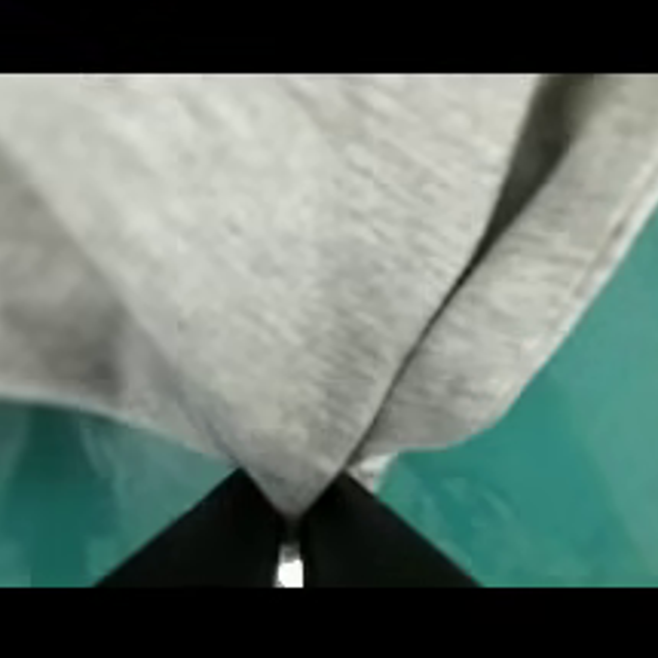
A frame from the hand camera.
Checking the surface at (610,540) against the surface at (13,570), the one with less depth is the surface at (13,570).
The surface at (644,319) has a depth from the camera of 20.8 cm.
The range from the camera to the surface at (616,377) is 21.4 cm.
